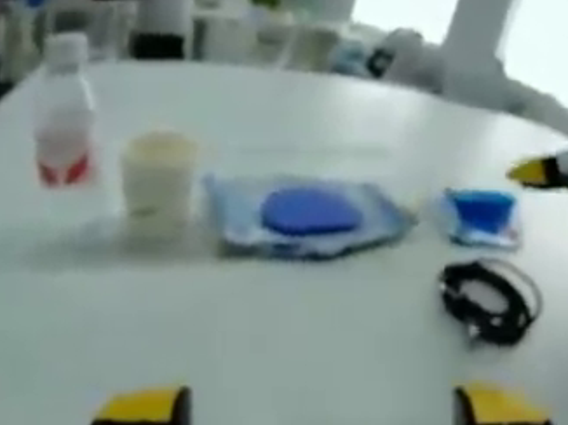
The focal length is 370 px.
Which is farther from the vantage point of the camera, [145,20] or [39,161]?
[145,20]

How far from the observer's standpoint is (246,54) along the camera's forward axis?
9.372ft

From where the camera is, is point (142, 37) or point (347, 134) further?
point (142, 37)

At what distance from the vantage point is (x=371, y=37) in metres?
3.096

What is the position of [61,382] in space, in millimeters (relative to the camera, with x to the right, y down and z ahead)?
(-141, 101, 182)

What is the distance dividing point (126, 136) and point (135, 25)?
92.62 inches

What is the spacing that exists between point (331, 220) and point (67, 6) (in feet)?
6.822

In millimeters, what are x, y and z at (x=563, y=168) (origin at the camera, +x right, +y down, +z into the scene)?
(280, -51, 295)

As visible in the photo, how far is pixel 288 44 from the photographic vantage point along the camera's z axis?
214.6 centimetres

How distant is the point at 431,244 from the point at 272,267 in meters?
0.190

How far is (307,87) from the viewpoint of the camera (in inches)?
35.48

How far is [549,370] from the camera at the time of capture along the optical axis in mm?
247

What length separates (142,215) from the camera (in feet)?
0.959

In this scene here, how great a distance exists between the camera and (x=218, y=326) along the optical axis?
0.249m

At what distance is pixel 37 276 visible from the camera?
24.8 cm

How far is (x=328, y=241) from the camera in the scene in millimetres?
346

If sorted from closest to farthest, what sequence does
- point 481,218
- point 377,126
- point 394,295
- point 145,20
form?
1. point 394,295
2. point 481,218
3. point 377,126
4. point 145,20

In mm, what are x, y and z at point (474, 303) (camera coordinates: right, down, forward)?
(168, 79, 289)

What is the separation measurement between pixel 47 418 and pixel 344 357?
20.2 centimetres

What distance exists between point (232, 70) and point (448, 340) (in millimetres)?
867

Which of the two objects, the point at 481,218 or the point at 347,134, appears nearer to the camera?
the point at 481,218

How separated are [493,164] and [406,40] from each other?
6.670ft

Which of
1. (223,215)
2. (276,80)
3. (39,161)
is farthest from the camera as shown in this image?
(276,80)
